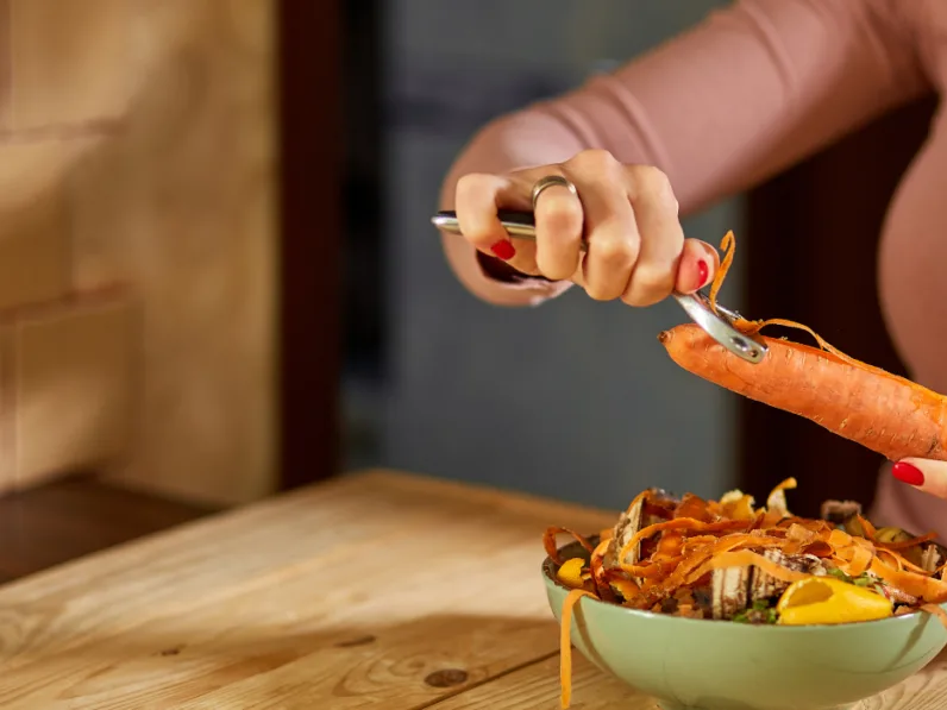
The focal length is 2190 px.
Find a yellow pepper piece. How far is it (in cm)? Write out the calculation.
Pixel: (829, 603)
Edge pixels: (778, 602), (892, 603)
Size in the image = √((892 − 778)² + (603 − 602)²) = 114 px
Physical size ≈ 4.6 cm
Depth = focal length × physical size ÷ size in the image = 2190 × 4.6 ÷ 114 = 88.4 cm
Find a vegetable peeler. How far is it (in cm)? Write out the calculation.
Pixel: (688, 302)
Edge pixels: (439, 212), (765, 346)
Size in the image = √((765 − 439)² + (346 − 212)²) = 352 px
Physical size ≈ 15.3 cm
Depth = focal length × physical size ÷ size in the image = 2190 × 15.3 ÷ 352 = 95.2 cm
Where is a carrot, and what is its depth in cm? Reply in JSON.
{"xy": [850, 396], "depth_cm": 102.0}
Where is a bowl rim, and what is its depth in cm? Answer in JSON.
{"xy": [767, 628], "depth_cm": 87.5}
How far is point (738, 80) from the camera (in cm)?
131.4
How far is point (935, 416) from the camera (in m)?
1.01
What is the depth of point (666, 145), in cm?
130.5
